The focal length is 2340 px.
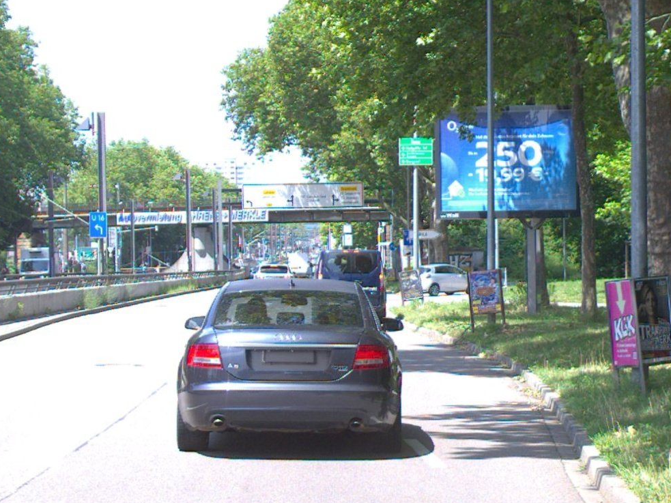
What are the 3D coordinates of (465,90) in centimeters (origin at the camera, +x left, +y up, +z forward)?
(-289, 354, 5186)

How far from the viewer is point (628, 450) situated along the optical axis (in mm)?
18273

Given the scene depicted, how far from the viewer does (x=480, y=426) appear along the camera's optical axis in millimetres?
23498

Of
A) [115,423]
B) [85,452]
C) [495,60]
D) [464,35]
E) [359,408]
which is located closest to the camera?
[359,408]

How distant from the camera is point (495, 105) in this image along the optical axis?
180ft

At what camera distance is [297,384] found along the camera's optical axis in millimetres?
17797

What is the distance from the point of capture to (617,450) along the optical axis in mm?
18438

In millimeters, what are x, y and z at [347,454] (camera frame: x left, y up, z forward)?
(-101, -1701, 19665)

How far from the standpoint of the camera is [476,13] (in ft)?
166

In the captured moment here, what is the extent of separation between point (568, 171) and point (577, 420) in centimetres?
3471

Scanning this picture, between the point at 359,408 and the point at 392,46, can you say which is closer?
the point at 359,408

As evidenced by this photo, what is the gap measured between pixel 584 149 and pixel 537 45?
3.70m

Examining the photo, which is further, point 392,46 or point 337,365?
point 392,46

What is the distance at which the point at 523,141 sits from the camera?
5911 centimetres

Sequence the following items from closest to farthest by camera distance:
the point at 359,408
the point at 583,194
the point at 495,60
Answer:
the point at 359,408 → the point at 495,60 → the point at 583,194

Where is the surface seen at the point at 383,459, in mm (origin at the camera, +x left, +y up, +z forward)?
(-396, -1695, 19161)

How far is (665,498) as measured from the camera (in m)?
13.9

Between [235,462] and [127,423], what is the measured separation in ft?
15.7

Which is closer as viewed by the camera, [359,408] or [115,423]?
[359,408]

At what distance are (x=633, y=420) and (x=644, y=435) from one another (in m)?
1.82

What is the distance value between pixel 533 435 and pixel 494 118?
33.2 metres

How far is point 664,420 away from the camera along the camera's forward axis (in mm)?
20693

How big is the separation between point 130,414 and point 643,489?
32.3 ft
